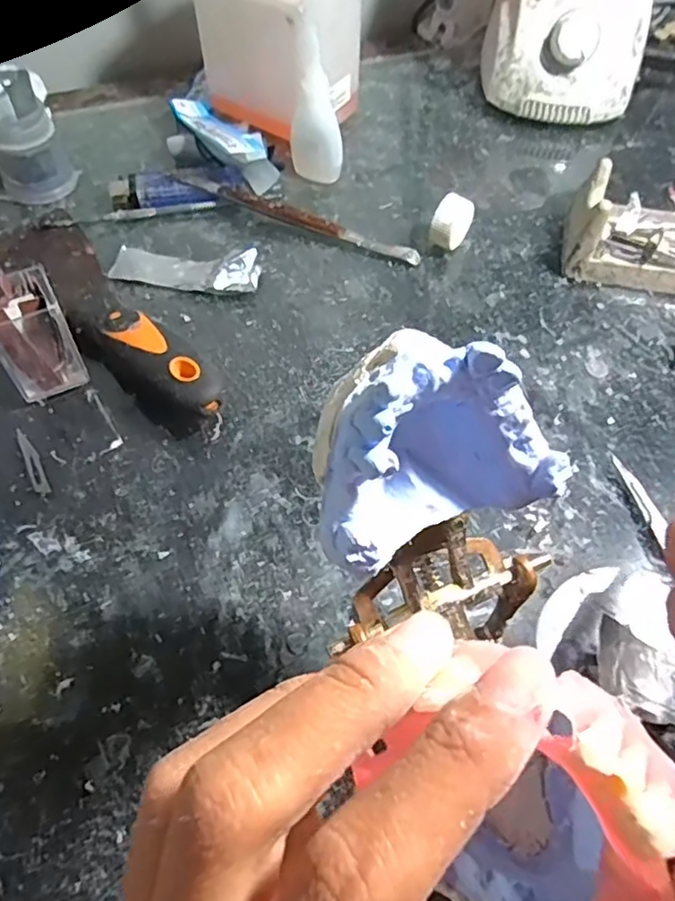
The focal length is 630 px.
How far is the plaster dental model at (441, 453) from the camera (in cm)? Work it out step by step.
Edge pixels: (328, 558), (567, 456)
Actual size ≈ 6.8 cm
Size in the image = √((567 − 328)² + (558 − 456)²) = 260 px
Distance from the camera = focal length × actual size ÷ size in the image = 630 × 6.8 ÷ 260 = 16.5 cm
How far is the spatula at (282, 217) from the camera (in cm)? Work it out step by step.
Edge pixels: (175, 171), (420, 262)
Actual size ≈ 16.2 cm
Size in the image = √((420 − 175)² + (262 − 171)²) = 261 px
Distance from the camera = focal length × actual size ÷ size in the image = 630 × 16.2 ÷ 261 = 39.1 cm
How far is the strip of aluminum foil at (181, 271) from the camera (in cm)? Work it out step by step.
Edge pixels: (109, 269), (261, 272)
Actual size ≈ 8.7 cm
Size in the image = √((261 − 109)² + (272 − 269)²) = 152 px
Distance from the camera = focal length × actual size ÷ size in the image = 630 × 8.7 ÷ 152 = 36.1 cm
